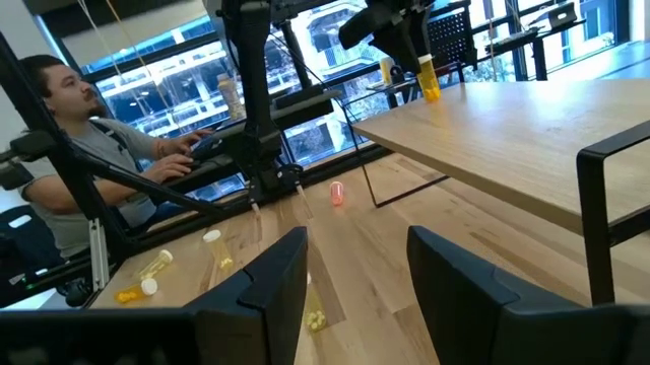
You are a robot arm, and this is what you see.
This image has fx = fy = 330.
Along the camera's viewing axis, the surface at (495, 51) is 2.509 m out.
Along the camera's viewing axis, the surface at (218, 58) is 2.853 m out.
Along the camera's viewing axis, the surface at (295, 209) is 0.678 m out.
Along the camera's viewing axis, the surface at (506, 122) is 0.295 m out.
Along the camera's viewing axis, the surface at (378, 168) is 0.735 m out.
